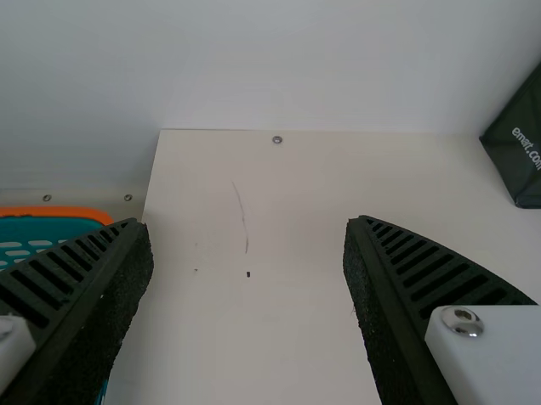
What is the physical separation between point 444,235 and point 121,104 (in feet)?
1.474

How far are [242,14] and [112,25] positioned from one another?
14.1 cm

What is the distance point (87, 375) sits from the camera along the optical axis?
76mm

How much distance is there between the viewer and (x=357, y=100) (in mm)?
447

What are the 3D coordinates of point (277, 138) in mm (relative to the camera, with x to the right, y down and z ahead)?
(10, -92, 480)

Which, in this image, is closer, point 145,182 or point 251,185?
point 251,185

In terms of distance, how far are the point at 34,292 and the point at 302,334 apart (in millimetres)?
292

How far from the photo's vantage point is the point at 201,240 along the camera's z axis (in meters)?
0.386

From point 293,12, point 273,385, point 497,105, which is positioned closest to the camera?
point 273,385

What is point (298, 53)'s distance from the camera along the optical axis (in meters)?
0.386

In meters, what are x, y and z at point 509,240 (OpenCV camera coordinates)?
(0.296, 0.047, 0.407)

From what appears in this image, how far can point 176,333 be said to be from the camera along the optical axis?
32.9 cm

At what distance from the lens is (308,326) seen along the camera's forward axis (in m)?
0.340

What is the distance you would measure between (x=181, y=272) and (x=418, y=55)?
0.375 metres

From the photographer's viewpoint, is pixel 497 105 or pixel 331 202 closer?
pixel 331 202

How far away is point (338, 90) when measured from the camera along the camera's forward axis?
432 millimetres

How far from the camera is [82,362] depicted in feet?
0.240

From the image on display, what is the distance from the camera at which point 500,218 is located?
425mm

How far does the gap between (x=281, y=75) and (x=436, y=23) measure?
0.600 ft

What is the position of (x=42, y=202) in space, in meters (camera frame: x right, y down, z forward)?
(-0.393, 0.000, 0.568)

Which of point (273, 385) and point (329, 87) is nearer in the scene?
point (273, 385)

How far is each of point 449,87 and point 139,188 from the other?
0.509m

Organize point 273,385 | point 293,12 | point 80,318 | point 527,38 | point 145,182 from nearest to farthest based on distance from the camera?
point 80,318, point 273,385, point 293,12, point 527,38, point 145,182
